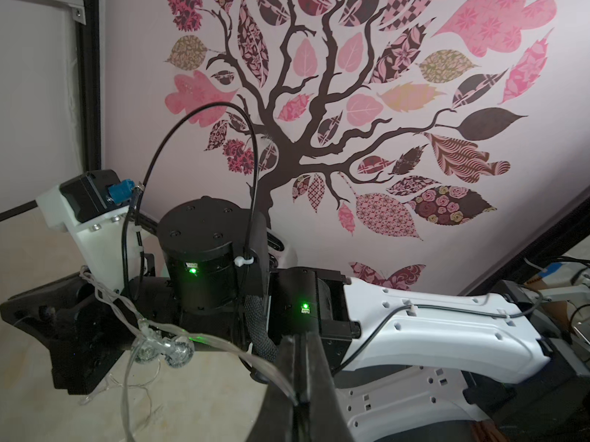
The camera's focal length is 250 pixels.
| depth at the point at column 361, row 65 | 44.4 cm |
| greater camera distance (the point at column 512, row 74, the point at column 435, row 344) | The point at column 512, row 74 |
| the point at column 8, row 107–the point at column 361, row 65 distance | 71.1 cm |
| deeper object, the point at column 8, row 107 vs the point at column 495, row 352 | The point at column 8, row 107 |
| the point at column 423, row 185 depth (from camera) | 51.5 cm |
